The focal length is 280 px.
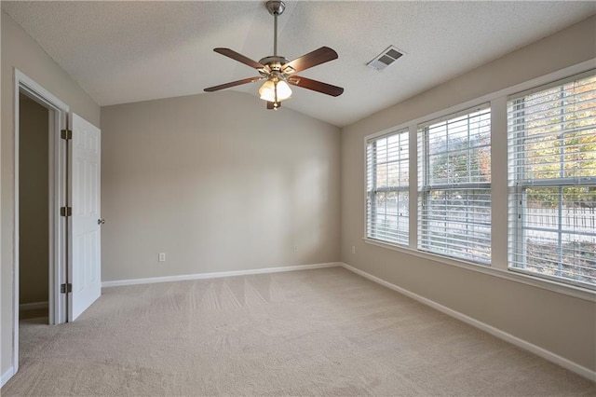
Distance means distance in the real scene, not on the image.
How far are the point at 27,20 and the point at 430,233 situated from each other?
13.5 ft

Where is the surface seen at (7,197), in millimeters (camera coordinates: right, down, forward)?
(-2017, -10, 1977)

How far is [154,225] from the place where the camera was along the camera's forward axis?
4164 mm

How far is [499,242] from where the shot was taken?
2564mm

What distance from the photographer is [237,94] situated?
4.59 meters

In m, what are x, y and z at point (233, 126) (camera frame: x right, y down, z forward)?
(-1.04, -1.16, 4.55)

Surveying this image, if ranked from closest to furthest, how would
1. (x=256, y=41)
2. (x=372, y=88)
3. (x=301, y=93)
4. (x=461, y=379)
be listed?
(x=461, y=379) → (x=256, y=41) → (x=372, y=88) → (x=301, y=93)

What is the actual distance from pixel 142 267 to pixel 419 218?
387 centimetres

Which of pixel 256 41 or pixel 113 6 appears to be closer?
pixel 113 6

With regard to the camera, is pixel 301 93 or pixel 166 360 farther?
pixel 301 93

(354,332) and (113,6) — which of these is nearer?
(113,6)

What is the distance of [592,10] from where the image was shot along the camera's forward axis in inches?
76.2

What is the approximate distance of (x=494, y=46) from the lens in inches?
96.0

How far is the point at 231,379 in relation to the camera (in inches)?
76.9

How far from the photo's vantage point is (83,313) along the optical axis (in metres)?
3.05

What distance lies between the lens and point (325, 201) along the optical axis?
514 centimetres

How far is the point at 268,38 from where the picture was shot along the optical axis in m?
2.93

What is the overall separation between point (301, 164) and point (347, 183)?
0.88 m

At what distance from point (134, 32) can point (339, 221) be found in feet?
13.1

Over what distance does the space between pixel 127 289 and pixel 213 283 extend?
1.13 m

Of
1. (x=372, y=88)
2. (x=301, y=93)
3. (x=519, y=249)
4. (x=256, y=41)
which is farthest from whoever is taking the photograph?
(x=301, y=93)

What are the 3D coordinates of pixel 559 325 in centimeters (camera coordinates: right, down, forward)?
(197, 96, 215)

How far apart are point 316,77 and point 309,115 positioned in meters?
1.54
